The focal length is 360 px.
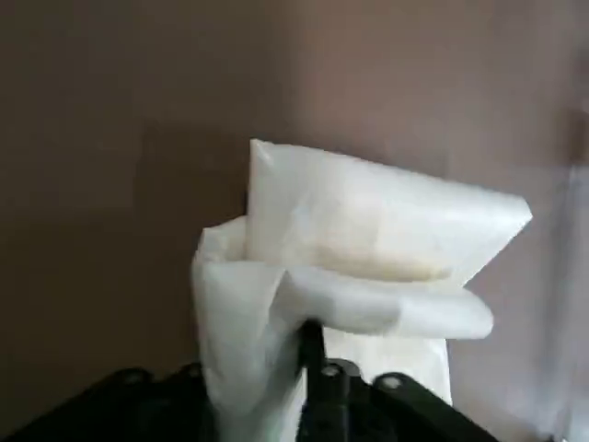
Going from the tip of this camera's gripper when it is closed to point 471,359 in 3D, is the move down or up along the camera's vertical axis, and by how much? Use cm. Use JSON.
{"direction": "down", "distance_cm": 7.8}

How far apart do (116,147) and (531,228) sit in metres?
0.428

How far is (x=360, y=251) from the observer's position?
16.1 centimetres

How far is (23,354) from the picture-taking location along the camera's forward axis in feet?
0.369

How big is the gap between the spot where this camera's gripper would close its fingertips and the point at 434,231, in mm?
89

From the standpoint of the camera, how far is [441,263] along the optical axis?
0.180m

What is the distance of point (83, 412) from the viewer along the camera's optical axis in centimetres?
8.9

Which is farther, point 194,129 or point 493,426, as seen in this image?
point 493,426

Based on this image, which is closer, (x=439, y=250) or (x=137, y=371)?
(x=137, y=371)

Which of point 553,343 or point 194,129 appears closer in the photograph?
point 194,129

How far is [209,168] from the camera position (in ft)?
0.475

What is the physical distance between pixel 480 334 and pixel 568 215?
42.3cm

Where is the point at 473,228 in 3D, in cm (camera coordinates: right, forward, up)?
(8.7, 17.5, -0.1)

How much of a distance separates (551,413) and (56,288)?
722 millimetres

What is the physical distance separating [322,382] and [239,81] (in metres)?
0.119

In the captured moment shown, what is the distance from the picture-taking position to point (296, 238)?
0.151m

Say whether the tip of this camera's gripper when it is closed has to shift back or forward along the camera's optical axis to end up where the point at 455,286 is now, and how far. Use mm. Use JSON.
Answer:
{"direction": "forward", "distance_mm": 20}

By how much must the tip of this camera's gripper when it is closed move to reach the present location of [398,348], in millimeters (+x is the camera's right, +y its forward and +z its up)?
(65, 42, -18)

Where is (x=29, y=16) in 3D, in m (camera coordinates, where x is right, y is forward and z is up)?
(-0.078, 0.104, 0.061)

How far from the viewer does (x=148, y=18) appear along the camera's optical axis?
124mm

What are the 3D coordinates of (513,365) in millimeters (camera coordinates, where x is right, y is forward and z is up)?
(260, 421, -166)

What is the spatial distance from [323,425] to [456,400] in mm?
313

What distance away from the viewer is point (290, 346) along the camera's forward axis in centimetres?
12.9

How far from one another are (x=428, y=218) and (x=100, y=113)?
13.9 cm

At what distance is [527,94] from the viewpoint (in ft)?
1.128

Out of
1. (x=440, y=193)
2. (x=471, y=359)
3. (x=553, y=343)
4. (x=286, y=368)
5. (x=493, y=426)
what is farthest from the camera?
(x=553, y=343)

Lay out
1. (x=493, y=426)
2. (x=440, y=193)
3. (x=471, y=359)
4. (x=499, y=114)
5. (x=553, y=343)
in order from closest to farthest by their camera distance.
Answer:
(x=440, y=193)
(x=499, y=114)
(x=471, y=359)
(x=493, y=426)
(x=553, y=343)
